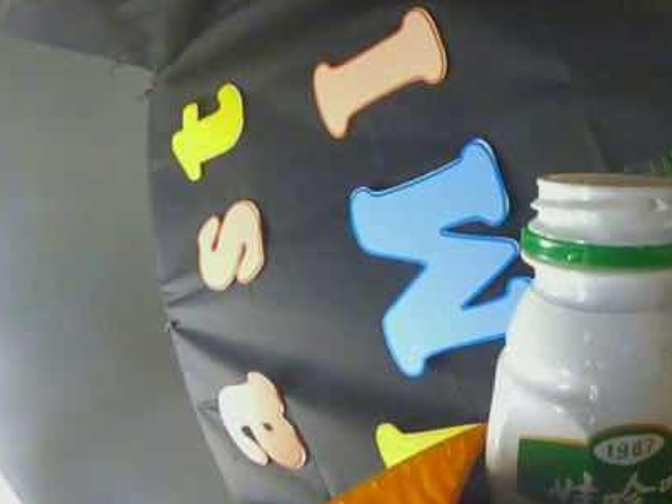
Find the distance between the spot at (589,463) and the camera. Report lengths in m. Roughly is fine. 0.09 meters
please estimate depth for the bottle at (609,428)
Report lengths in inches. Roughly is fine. 3 inches
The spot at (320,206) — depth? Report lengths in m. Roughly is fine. 0.93 meters
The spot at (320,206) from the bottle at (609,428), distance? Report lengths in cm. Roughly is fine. 86 centimeters
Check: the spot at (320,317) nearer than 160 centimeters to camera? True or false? true
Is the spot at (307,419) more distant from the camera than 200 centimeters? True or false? false
